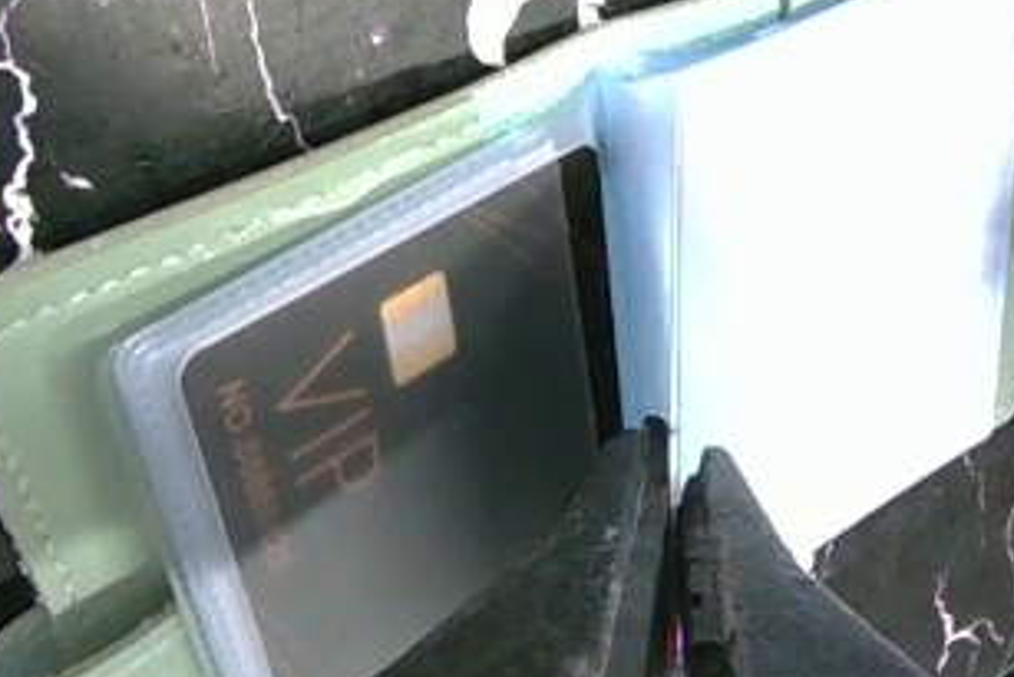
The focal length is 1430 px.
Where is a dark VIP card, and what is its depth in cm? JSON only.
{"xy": [401, 404], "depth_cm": 16.1}
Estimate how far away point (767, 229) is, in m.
0.188
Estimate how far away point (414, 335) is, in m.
0.158
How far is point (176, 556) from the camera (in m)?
0.147
